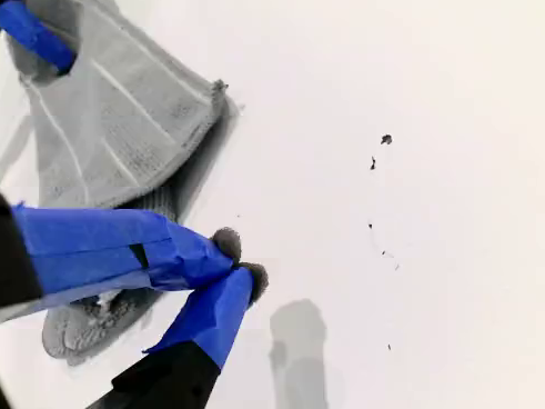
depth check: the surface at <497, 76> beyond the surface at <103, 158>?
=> nope
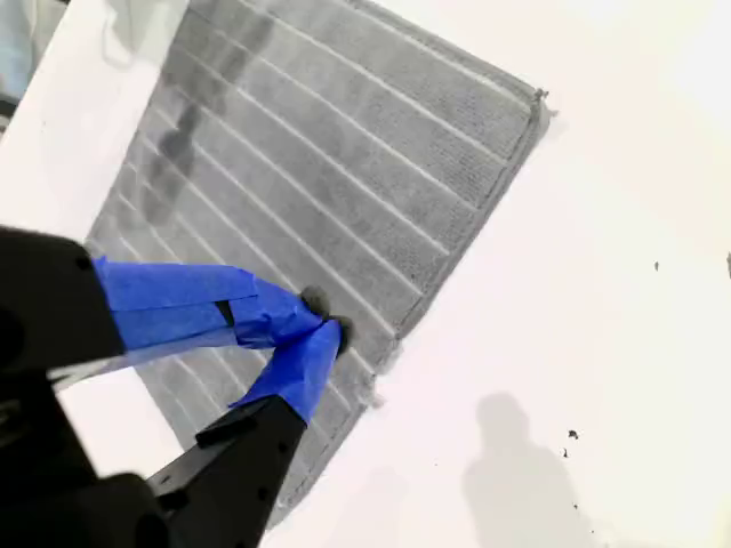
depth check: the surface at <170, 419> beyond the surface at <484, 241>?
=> yep
